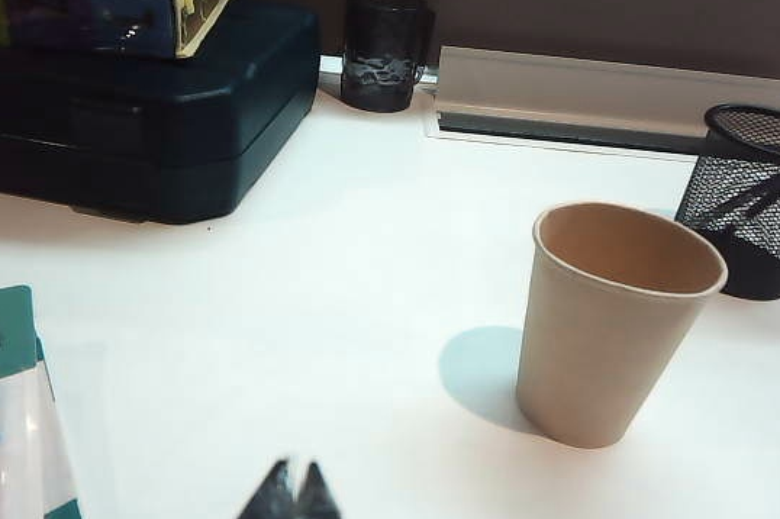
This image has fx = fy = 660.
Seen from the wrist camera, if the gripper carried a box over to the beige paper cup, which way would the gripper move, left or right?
Right
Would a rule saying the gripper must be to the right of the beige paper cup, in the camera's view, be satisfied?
No
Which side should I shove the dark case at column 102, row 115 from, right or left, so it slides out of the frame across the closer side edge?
Right
